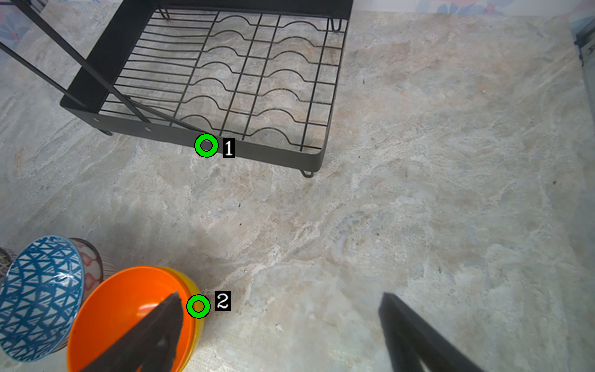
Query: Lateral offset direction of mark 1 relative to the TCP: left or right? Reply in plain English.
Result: Relative to the gripper, mark 1 is on the left.
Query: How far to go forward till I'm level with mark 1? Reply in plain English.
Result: Projected onto the approach axis, the distance from the fingertips to mark 1 comes to 23.3 cm.
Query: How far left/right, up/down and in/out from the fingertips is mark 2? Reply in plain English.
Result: The TCP reaches mark 2 after a tool-frame translation of 8.3 cm to the left, 11.0 cm down and 7.7 cm forward.
